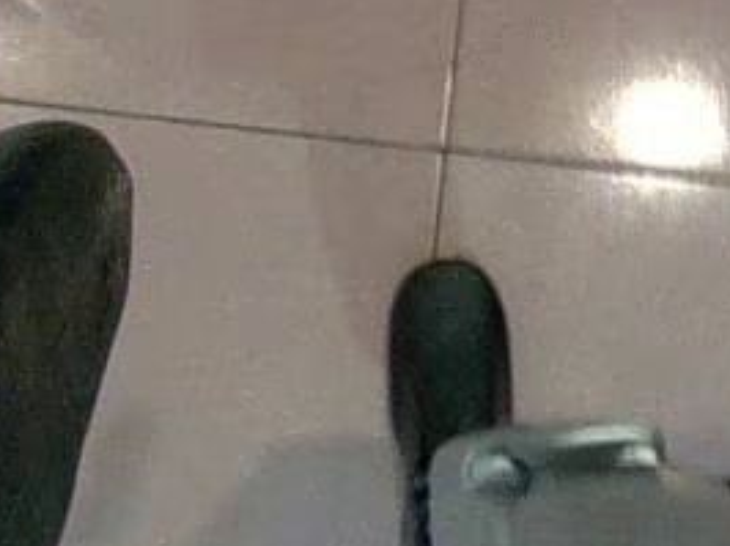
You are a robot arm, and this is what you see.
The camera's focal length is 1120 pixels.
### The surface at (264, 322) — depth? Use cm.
65.0 centimeters

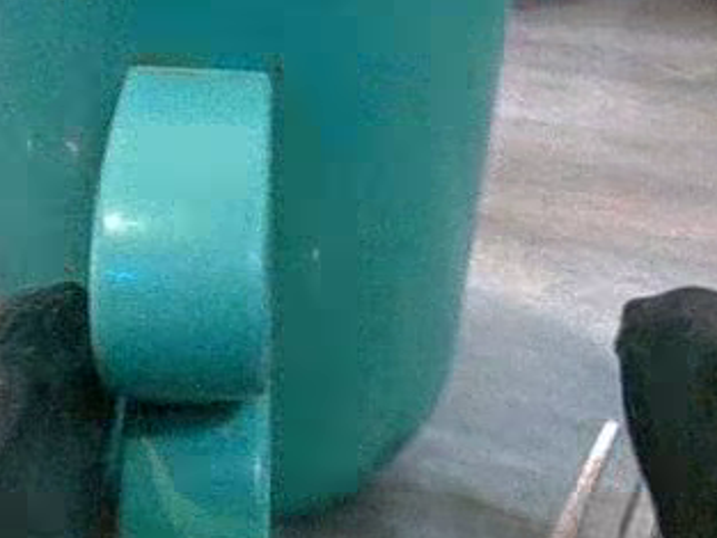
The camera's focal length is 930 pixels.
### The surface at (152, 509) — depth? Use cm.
8.7 centimeters

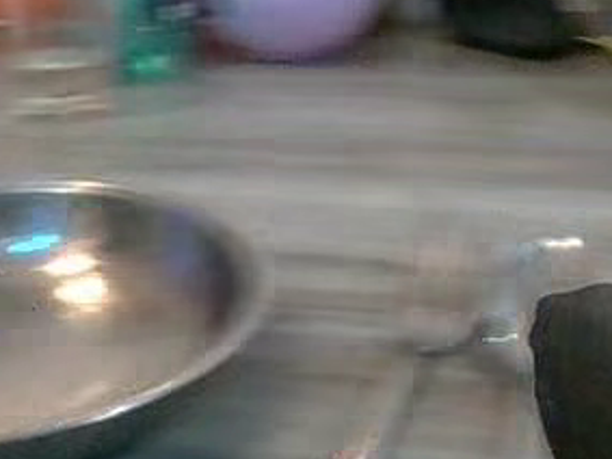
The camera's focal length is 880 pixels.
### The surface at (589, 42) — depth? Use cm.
69.9 centimeters

